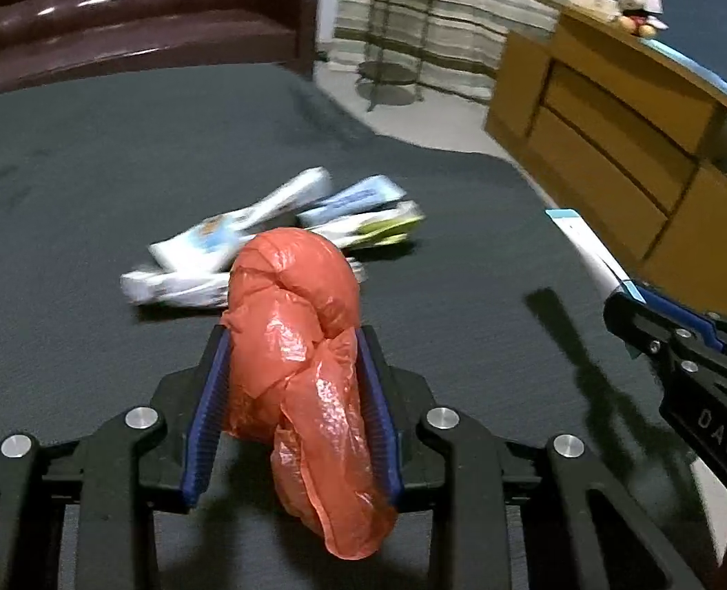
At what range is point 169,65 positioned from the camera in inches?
49.78

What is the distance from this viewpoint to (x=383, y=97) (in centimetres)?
178.0

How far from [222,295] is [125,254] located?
0.230 ft

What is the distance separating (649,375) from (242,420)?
0.750ft

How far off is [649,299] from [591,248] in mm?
39

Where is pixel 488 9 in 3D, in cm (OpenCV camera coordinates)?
(64.4, -128.8, 160.6)

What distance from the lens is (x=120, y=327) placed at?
17.7 cm

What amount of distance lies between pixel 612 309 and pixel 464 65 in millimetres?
2056

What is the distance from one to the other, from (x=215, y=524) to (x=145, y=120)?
35.7 cm

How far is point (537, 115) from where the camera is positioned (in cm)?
138.1

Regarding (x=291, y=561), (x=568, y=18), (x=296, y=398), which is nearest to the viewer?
(x=296, y=398)

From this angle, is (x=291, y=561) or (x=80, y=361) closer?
(x=291, y=561)

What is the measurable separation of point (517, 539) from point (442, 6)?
82.79 inches

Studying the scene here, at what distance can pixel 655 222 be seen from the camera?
99.2cm

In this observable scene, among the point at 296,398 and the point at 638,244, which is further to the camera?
the point at 638,244

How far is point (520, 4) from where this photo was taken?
151.7 centimetres

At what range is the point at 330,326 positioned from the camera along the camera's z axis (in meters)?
0.115

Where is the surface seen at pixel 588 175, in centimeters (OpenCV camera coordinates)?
(75.5, -35.5, 121.9)

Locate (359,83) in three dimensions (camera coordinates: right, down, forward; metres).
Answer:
(0.004, -1.002, 1.856)

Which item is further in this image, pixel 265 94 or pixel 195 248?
pixel 265 94

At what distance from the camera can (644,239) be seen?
1044mm

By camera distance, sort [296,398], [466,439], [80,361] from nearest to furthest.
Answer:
[466,439]
[296,398]
[80,361]

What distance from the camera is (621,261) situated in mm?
1152
